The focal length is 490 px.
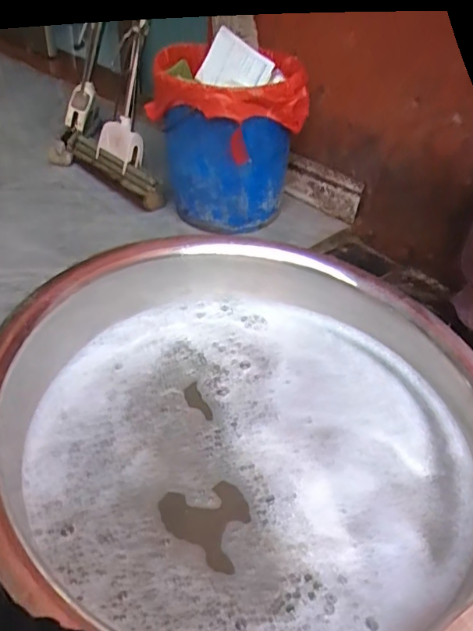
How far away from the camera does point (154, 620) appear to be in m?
0.436

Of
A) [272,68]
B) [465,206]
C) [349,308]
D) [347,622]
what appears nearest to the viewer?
[347,622]

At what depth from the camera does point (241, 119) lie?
3.063 ft

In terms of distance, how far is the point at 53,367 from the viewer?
0.643 m

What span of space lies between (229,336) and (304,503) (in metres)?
0.283

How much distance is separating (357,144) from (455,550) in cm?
87.3

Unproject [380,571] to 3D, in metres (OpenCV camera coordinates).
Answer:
(0.141, 0.250, 0.484)

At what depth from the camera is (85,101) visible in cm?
130.3

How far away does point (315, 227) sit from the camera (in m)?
1.160

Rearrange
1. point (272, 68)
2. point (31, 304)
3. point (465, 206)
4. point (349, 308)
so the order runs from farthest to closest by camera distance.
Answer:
point (465, 206) > point (272, 68) > point (349, 308) > point (31, 304)

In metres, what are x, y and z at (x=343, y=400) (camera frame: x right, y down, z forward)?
(0.145, 0.114, 0.666)

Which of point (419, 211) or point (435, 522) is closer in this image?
point (435, 522)

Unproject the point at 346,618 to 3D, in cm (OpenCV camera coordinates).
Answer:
(9.9, 27.1, 44.4)

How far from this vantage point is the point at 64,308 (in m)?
0.655

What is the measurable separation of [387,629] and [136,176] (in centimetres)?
107.7

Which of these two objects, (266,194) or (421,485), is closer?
(421,485)

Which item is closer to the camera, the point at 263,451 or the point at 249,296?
the point at 263,451

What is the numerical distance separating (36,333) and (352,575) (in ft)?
1.440

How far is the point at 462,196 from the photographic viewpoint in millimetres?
1013

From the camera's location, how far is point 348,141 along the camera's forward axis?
1131 mm

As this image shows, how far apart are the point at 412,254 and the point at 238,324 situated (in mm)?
576

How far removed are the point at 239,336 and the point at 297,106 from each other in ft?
1.691

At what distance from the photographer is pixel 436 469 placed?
585 millimetres
